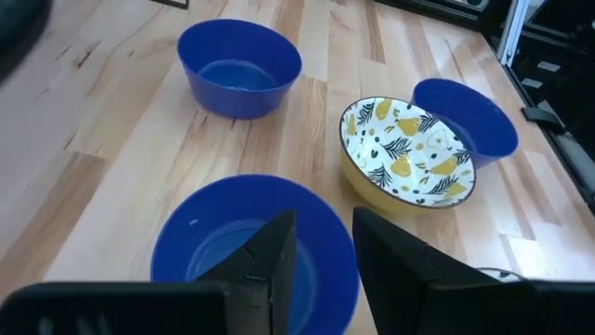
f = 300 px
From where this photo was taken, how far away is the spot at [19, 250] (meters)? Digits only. 0.192
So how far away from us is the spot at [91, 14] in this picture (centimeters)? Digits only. 35.5
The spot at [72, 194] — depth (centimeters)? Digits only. 22.1
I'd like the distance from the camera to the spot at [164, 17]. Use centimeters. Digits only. 38.7
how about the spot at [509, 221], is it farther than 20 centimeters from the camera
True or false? True
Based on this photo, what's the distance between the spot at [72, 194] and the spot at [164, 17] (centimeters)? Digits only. 27.3
